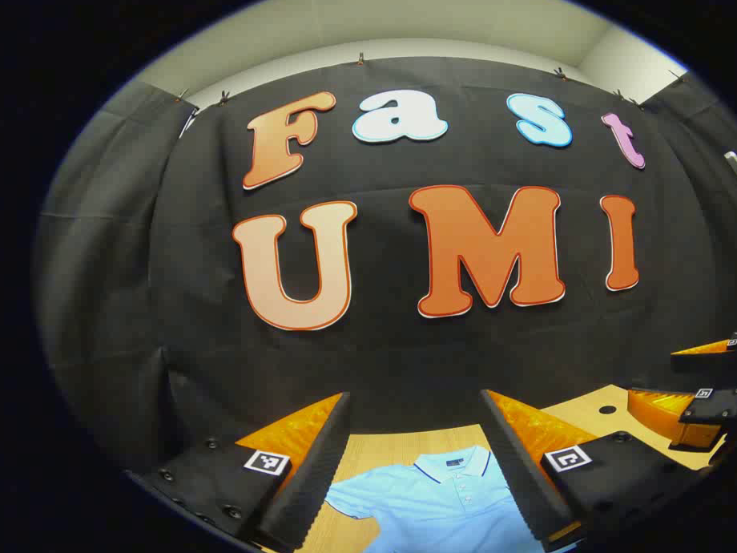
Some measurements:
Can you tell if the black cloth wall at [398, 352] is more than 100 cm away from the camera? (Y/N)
N
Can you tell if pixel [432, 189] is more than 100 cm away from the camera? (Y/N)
N
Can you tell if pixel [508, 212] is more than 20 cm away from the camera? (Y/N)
Y
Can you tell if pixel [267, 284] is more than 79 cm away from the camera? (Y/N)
N
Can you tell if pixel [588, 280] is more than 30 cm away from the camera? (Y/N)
Y
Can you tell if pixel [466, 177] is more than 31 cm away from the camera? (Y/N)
Y
